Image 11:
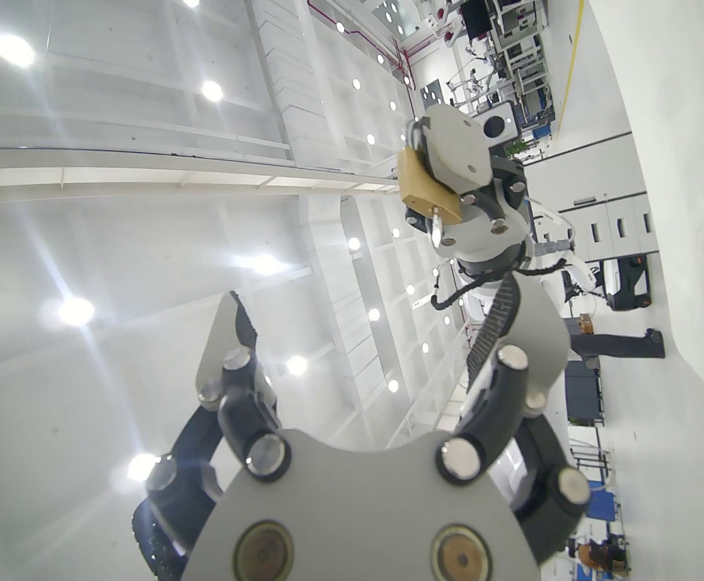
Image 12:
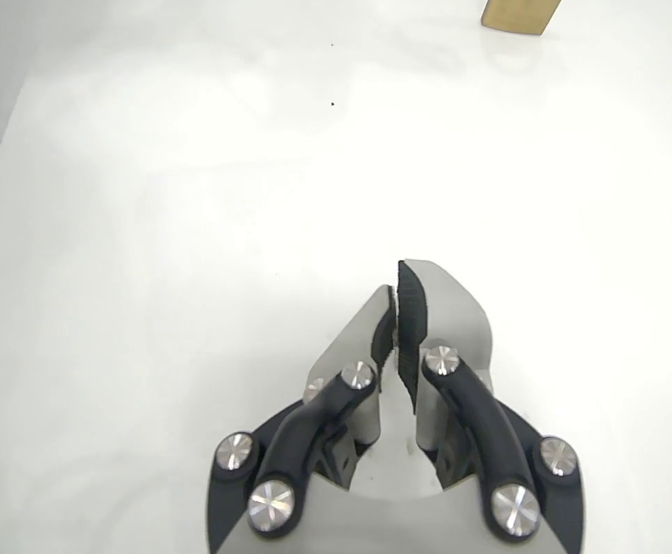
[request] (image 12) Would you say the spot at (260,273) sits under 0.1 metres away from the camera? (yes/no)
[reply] No
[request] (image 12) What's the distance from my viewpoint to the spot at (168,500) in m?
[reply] 0.14
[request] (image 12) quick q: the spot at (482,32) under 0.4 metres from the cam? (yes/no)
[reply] Yes
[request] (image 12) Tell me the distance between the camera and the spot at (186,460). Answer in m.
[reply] 0.14
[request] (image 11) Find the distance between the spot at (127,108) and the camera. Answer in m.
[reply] 2.87
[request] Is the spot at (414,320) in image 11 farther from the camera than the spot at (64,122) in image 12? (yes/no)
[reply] Yes
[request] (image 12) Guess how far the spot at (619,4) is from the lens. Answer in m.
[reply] 0.22
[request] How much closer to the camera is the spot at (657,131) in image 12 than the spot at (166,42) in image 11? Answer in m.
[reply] 3.02
